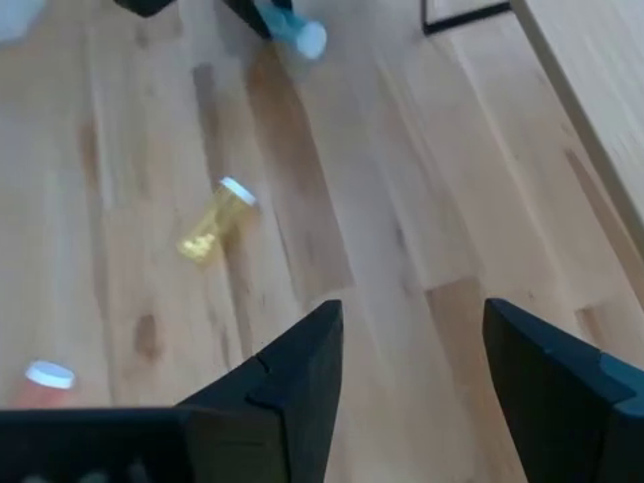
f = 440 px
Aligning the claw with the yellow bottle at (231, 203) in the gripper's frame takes 0.119 metres left and 0.030 metres down.
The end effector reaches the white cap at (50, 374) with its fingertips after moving 0.229 metres left, 0.127 metres down and 0.139 metres forward.
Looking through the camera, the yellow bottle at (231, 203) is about 0.319 metres away.
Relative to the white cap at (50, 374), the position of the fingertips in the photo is higher.
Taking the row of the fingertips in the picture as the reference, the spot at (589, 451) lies below it.
